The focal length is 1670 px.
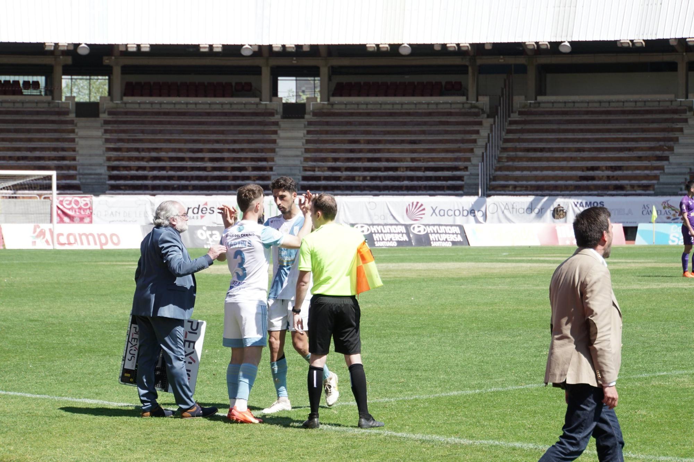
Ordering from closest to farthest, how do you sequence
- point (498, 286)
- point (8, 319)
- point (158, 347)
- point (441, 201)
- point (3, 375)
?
1. point (158, 347)
2. point (3, 375)
3. point (8, 319)
4. point (498, 286)
5. point (441, 201)

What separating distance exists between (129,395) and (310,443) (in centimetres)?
421

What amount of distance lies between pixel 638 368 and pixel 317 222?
558cm

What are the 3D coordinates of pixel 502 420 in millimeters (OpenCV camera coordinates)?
(1216, 1486, 13111)

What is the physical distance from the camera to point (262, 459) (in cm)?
1116

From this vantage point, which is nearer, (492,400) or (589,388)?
(589,388)

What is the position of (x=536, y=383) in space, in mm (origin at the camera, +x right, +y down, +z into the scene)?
(1835, 1474, 16206)

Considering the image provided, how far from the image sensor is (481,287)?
113ft

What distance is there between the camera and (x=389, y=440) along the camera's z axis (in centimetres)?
1202

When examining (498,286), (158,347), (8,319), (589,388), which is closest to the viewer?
(589,388)

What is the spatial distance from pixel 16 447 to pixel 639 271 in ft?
101

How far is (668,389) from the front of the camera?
15239 millimetres

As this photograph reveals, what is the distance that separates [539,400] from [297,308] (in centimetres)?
267

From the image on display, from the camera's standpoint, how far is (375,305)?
29.5 metres

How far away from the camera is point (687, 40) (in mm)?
78540

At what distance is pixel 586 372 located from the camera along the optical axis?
8.72 meters

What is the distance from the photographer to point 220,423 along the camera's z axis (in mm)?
13254

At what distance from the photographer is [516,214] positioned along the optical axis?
2765 inches

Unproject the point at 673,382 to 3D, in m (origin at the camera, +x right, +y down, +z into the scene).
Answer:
(3.09, 1.43, 15.84)

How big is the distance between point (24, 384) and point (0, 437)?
426 centimetres

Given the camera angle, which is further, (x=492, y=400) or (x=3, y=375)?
(x=3, y=375)

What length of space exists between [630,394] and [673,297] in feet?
50.0
